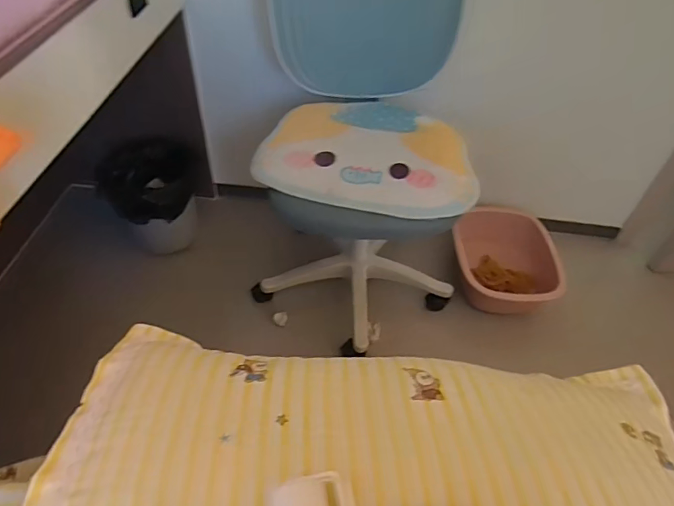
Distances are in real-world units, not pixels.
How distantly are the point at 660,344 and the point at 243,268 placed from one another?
1435mm

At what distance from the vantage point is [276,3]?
1002mm

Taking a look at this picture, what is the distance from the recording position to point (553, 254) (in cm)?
133.5

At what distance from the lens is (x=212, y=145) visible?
144.8cm

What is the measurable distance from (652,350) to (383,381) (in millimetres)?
1542

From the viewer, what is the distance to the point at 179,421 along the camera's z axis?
429 mm

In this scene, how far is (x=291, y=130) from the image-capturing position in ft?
3.426

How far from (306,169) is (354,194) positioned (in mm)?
121

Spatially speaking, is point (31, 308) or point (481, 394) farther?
point (31, 308)

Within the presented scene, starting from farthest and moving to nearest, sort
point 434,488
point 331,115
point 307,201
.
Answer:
point 331,115 > point 307,201 > point 434,488

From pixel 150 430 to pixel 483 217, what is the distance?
128.9 centimetres

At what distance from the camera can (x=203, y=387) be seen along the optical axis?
0.464 meters

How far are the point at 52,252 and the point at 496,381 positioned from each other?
1.150 meters

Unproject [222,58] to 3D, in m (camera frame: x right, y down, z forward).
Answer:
(-0.320, -0.547, 1.325)

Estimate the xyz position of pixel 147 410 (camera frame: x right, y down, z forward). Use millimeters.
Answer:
(-176, 146, 438)

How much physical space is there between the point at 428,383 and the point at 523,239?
1.056 m

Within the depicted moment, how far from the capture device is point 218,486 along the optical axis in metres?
0.381

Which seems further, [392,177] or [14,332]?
[14,332]

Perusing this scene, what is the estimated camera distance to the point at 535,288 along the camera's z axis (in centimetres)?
140.9

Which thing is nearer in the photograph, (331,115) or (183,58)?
(331,115)

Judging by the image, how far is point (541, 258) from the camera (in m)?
1.373

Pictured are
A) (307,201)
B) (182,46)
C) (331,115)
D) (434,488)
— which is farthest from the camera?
(182,46)

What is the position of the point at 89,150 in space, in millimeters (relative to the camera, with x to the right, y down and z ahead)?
(-643, -267, 1227)
